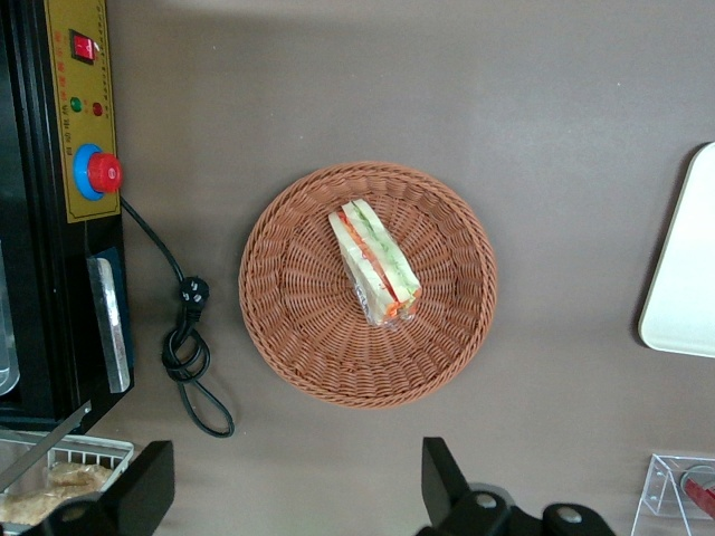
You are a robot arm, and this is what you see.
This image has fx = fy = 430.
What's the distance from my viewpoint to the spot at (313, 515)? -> Measured from the camera, the spot at (313, 515) is 61.9 centimeters away.
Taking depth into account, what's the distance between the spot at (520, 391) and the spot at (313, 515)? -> In the real scene, the spot at (520, 391) and the spot at (313, 515) are separated by 34.2 centimeters, point to point.
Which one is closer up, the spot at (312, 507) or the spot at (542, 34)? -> For the spot at (312, 507) versus the spot at (542, 34), closer to the camera is the spot at (542, 34).
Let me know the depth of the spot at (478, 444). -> Measured from the camera, the spot at (478, 444) is 59.5 centimeters away.
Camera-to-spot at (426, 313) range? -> In camera coordinates, the spot at (426, 313) has a depth of 53.7 centimeters.
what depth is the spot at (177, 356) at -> The spot at (177, 356) lies at roughly 56.2 centimeters from the camera.
